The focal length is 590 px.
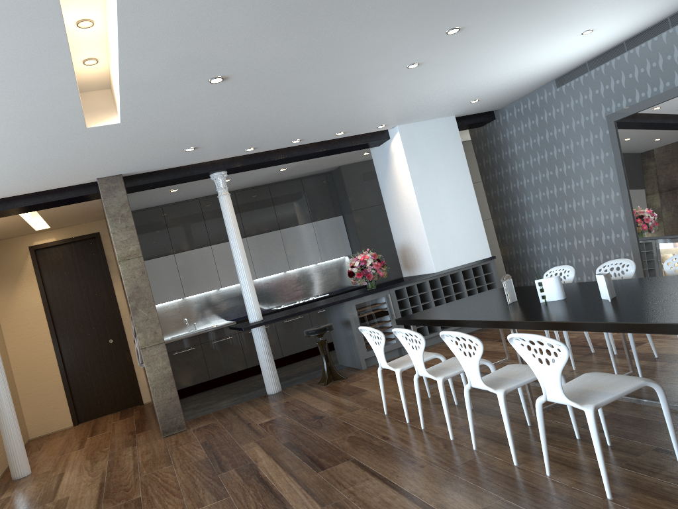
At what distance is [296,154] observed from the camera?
7.73m

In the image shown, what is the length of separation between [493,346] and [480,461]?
10.9 feet

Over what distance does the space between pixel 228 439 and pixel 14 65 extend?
383cm

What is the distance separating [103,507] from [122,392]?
4.83 metres

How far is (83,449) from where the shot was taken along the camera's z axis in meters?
7.09

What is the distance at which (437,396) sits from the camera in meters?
5.35

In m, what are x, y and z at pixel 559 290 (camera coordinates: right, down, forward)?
(1.63, 0.27, 4.36)

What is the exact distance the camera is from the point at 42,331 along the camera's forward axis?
29.1ft

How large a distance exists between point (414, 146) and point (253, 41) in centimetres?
437

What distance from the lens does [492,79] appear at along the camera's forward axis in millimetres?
6736

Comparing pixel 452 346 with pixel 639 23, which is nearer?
pixel 452 346

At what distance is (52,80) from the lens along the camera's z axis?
3.75m

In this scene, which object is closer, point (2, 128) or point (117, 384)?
point (2, 128)

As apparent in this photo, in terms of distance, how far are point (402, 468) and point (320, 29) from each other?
9.87 ft

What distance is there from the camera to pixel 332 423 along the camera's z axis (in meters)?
5.36

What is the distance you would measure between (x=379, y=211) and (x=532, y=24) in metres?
5.35

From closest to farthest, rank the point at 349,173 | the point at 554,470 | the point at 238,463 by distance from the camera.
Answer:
the point at 554,470, the point at 238,463, the point at 349,173

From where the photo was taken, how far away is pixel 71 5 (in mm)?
3500

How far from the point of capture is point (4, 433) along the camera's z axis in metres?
6.40

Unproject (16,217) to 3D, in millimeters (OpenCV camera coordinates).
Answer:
(-4119, -478, 7509)

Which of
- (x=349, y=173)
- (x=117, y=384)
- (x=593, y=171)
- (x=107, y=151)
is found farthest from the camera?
(x=349, y=173)

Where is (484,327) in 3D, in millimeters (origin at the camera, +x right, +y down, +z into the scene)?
(1077, 535, 4332)

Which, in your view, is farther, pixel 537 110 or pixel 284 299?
pixel 284 299
